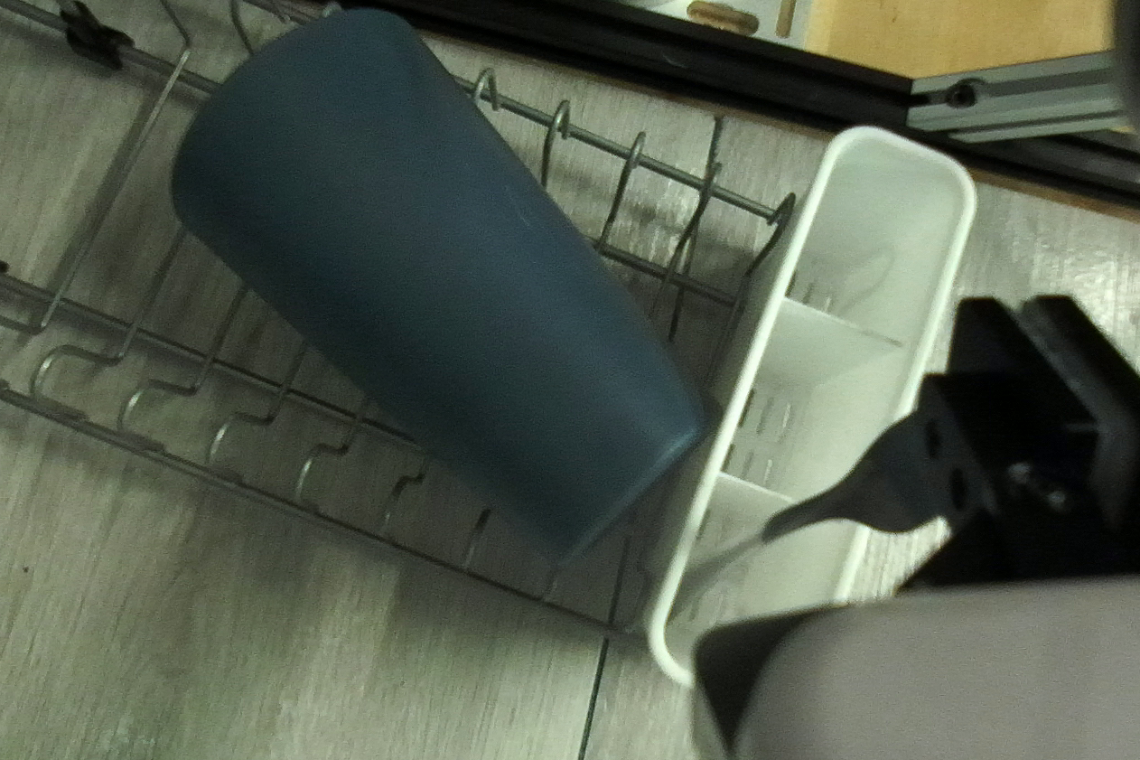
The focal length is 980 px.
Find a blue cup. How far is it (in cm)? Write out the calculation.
Pixel: (357, 194)
Opposite edges: (240, 66), (645, 489)
Apparent span = sqrt((645 - 240)^2 + (489 - 66)^2) = 586 px
Physical span: about 14.9 cm
Distance = focal length * physical span / apparent span = 980 * 14.9 / 586 = 24.9 cm
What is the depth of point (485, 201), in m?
0.254
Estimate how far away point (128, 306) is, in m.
0.336
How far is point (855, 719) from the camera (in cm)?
7.5
